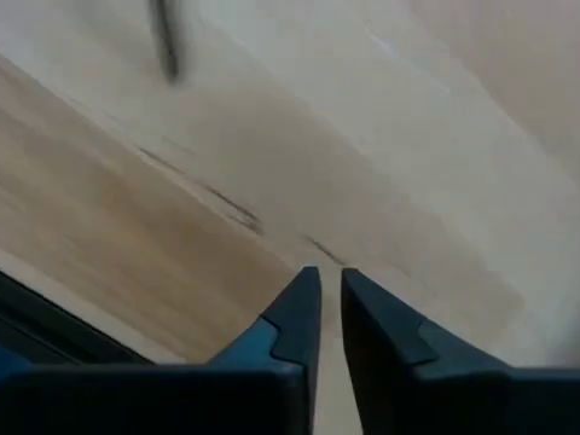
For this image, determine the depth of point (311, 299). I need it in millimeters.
It's 81 mm away.
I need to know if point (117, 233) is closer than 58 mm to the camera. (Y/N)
N
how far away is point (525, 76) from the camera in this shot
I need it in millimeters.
Approximately 125 mm.
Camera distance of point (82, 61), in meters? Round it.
Roughly 0.11 m from the viewpoint.
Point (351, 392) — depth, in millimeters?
Close to 136 mm.
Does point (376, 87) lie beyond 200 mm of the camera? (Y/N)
N
